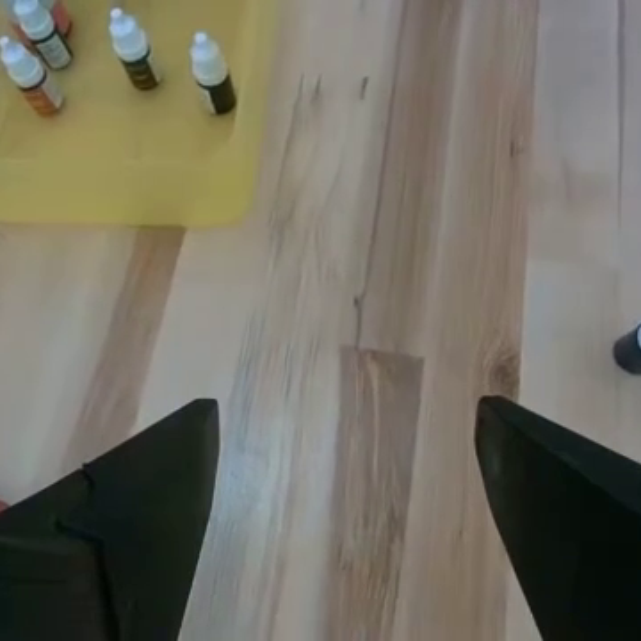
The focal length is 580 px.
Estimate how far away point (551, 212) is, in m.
0.29
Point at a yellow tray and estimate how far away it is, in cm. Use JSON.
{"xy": [120, 130], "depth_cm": 33.3}
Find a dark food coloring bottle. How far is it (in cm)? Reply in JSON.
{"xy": [210, 68], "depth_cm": 29.8}
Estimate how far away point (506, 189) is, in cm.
29.6
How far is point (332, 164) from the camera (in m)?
0.31
